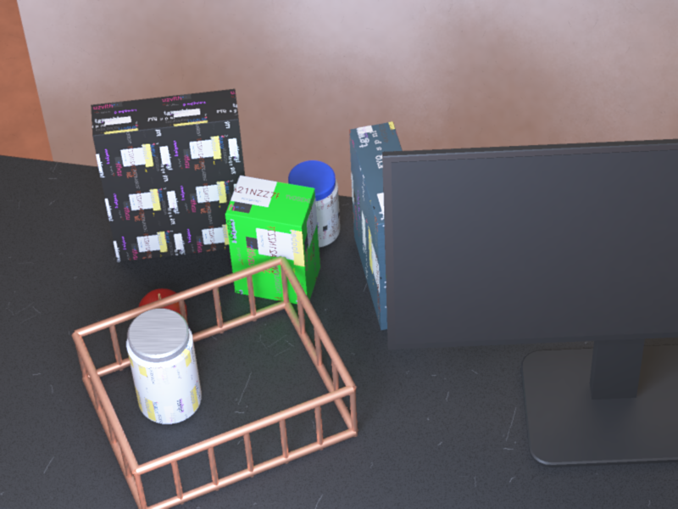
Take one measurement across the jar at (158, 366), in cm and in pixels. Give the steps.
True size: about 7.6 cm
Edges: (132, 372), (195, 359)
Size in the image = sqrt((195 - 132)^2 + (372 - 359)^2) = 64 px
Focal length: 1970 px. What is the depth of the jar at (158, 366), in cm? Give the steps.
Depth = focal length * true size / size in the image = 1970 * 7.6 / 64 = 233.9 cm
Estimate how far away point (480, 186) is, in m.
2.092
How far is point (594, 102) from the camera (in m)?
2.935
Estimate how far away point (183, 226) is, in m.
2.563
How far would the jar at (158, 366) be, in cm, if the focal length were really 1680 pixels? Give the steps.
Depth = focal length * true size / size in the image = 1680 * 7.6 / 64 = 199.5 cm
